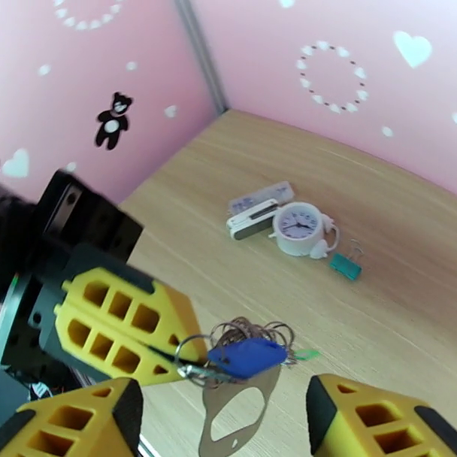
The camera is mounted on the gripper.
If the image is covered over from the bottom upward, is the green key at [305, 352] hidden before the teal binder clip at [344, 266]? Answer: Yes.
After a quarter turn clockwise, is the teal binder clip at [344, 266] below or above the blue key at [246, 356]? Answer: Below.
Calling sorted(objects, key=lambda o: o.y) on pixel coordinates with y pointing down, which is first, the green key at [305, 352] or the teal binder clip at [344, 266]? Answer: The teal binder clip.
If the two were slid sideways, each keeping its distance from the camera, until they overlapped in the picture, which of the blue key at [246, 356] or the teal binder clip at [344, 266] would be partly hidden? Answer: The teal binder clip.
After exchanging the positions of the blue key at [246, 356] and the teal binder clip at [344, 266], would the camera see the teal binder clip at [344, 266] as the nearer of the two? Answer: Yes.
If a curtain were drawn across the photo starting from the right edge, would the teal binder clip at [344, 266] be hidden before the centre is? Answer: Yes.
